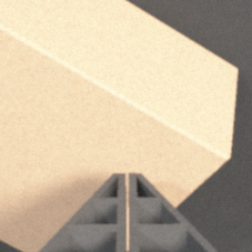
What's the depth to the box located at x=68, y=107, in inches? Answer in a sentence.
The box located at x=68, y=107 sits 6.0in from the camera.

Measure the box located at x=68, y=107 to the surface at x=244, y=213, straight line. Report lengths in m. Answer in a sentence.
The segment joining the box located at x=68, y=107 and the surface at x=244, y=213 has a length of 0.123m.

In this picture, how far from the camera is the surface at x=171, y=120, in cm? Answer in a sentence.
The surface at x=171, y=120 is at a depth of 14.8cm.

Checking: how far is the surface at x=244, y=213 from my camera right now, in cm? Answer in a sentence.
The camera is separated from the surface at x=244, y=213 by 23.8cm.

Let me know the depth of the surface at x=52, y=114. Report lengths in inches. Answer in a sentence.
From the viewpoint of this photo, the surface at x=52, y=114 is 6.1in away.

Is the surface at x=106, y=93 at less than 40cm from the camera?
yes

